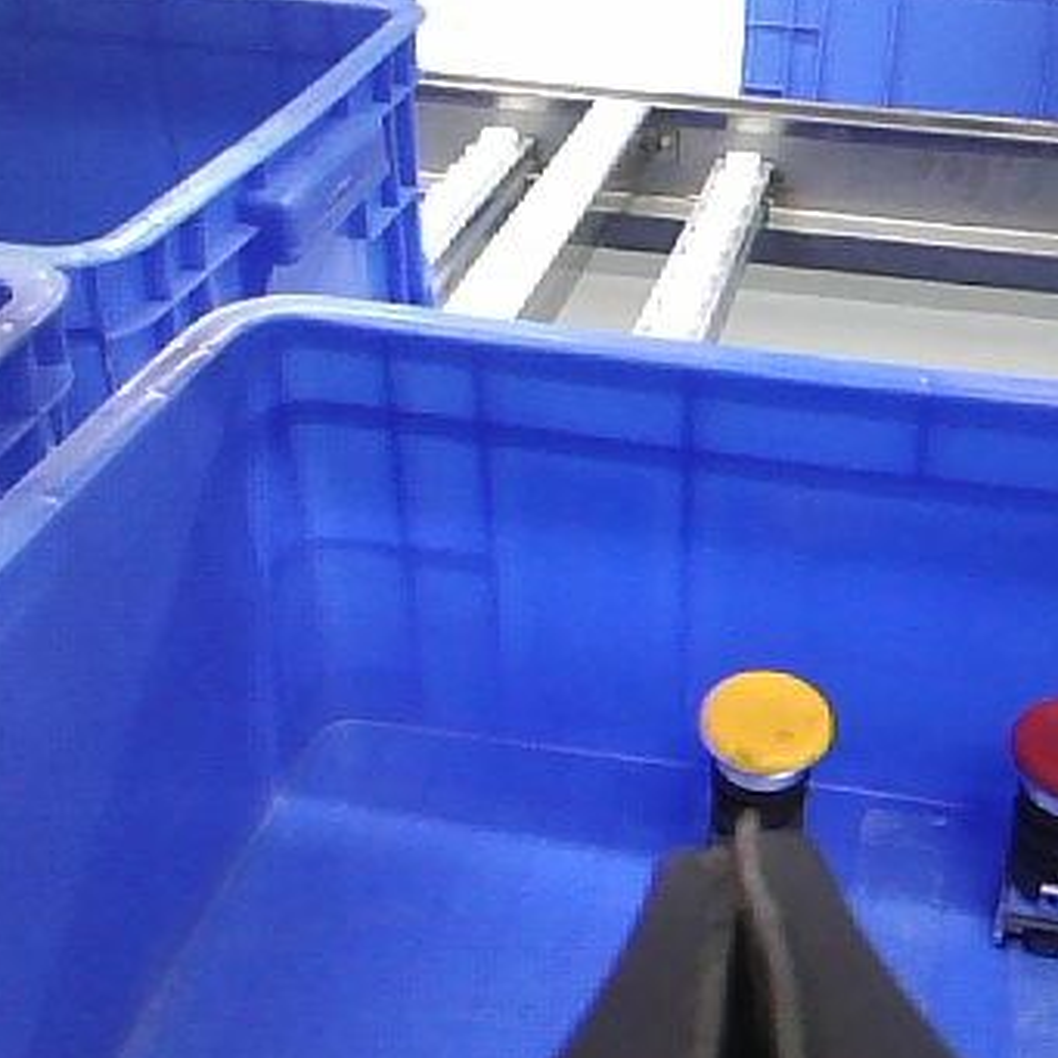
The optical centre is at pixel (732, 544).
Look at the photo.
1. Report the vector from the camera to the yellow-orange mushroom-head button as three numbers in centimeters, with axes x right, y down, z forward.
(0.9, 4.8, 42.5)
